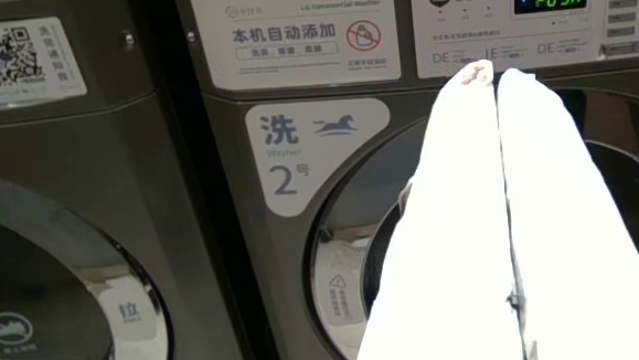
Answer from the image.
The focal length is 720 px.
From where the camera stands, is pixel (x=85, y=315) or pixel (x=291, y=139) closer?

Pixel (x=291, y=139) is the nearer one.

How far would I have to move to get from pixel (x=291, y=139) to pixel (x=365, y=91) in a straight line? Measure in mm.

99 mm

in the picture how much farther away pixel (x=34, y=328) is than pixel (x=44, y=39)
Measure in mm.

It's 259 mm deeper.

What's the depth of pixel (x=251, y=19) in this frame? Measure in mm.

It's roughly 693 mm from the lens.

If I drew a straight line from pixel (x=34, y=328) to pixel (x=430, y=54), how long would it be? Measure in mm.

Roughly 625 mm in a straight line.

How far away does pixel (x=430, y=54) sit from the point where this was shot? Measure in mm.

The depth is 695 mm.

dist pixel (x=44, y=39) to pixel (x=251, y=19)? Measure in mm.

Approximately 197 mm.

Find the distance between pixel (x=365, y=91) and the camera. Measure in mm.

Maybe 727 mm.

